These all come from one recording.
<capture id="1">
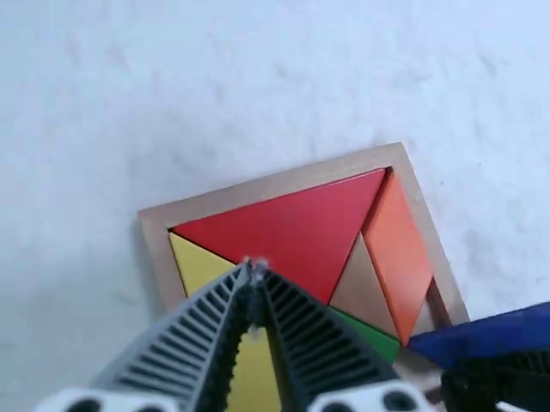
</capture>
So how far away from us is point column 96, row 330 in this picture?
Roughly 0.138 metres from the viewpoint.
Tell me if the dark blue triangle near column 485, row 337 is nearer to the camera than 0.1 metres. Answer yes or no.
no
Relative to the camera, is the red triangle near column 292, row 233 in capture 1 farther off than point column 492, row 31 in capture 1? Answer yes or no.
no
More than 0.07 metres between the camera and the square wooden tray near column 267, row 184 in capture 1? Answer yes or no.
yes
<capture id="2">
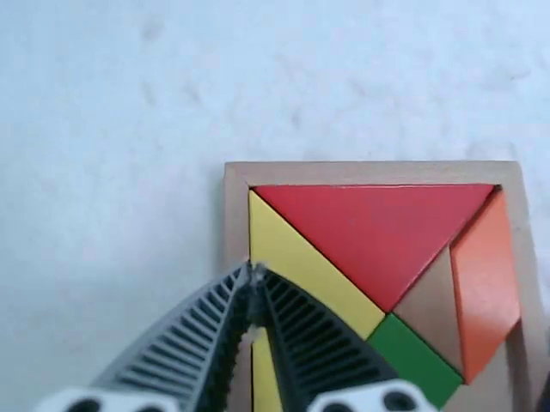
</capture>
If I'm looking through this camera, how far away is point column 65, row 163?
Depth: 0.145 metres.
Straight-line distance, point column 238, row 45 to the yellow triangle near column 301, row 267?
It's about 0.090 metres.
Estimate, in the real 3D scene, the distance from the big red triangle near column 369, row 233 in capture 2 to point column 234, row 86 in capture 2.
Straight line: 0.076 metres.
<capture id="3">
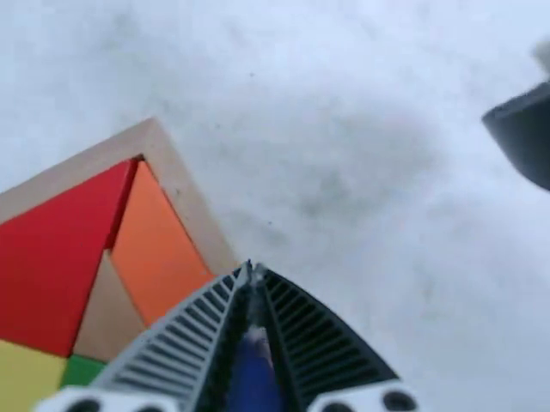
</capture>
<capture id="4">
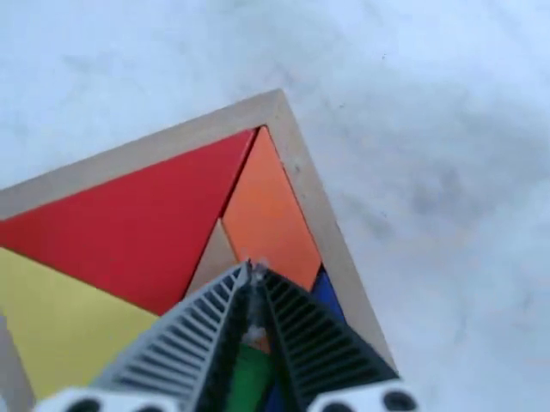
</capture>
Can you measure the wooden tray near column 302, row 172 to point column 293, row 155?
0.006 metres
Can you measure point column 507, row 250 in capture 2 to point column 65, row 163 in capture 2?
~0.164 metres
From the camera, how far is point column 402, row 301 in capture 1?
0.152 metres.
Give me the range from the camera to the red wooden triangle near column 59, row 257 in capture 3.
Around 0.122 metres.
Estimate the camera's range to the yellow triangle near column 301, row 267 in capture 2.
The camera is 0.136 metres from the yellow triangle near column 301, row 267 in capture 2.
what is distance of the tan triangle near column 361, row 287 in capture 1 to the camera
Somewhere near 0.150 metres.
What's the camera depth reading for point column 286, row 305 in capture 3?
0.108 metres, roughly.
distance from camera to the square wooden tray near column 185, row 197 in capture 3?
0.126 metres.
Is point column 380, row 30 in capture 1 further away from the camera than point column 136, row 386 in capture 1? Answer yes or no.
yes
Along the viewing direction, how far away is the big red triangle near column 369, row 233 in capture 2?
Estimated at 0.139 metres.
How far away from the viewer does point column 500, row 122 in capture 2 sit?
I'd estimate 0.156 metres.
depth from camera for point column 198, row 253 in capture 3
Roughly 0.124 metres.
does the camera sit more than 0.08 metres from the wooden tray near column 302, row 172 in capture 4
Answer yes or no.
yes
